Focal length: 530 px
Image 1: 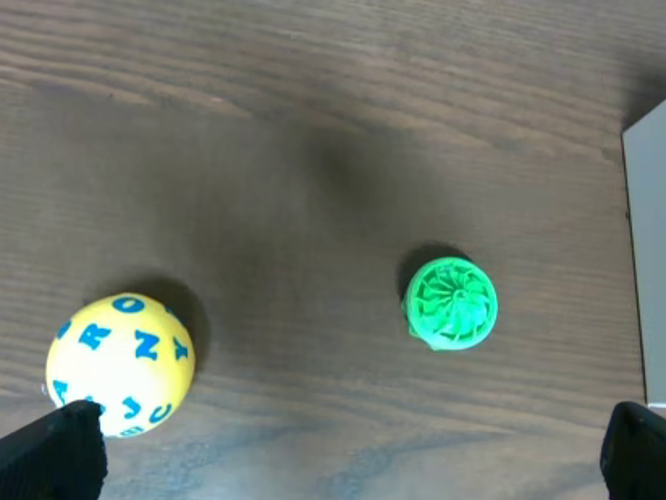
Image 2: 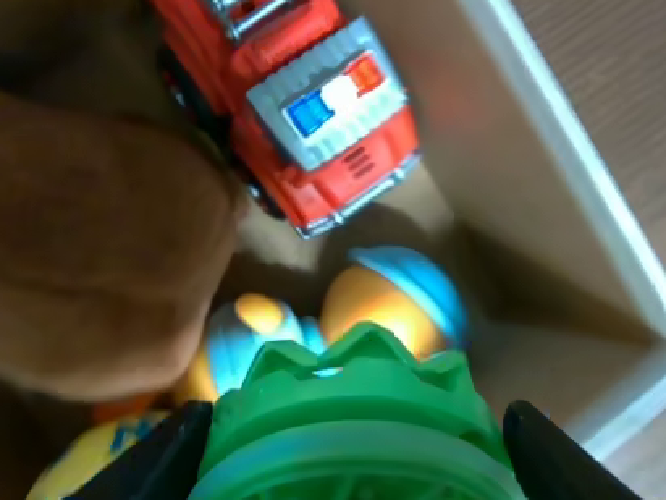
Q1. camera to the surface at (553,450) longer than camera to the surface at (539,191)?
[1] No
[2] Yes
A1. 1

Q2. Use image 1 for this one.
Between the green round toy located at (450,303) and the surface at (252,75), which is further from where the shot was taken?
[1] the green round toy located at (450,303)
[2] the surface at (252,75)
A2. 2

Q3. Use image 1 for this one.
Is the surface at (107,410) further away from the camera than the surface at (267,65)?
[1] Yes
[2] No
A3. 2

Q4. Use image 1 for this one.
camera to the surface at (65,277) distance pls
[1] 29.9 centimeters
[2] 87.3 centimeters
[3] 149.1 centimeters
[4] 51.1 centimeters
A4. 1

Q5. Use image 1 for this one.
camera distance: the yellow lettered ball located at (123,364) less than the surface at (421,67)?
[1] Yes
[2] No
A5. 1

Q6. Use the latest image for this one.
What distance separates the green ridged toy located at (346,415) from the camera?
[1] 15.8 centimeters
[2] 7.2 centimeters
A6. 2

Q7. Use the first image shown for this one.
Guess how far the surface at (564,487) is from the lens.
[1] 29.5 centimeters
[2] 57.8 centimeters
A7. 1

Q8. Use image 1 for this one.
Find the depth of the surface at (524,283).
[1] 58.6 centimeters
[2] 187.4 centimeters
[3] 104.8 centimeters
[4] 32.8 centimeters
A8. 4

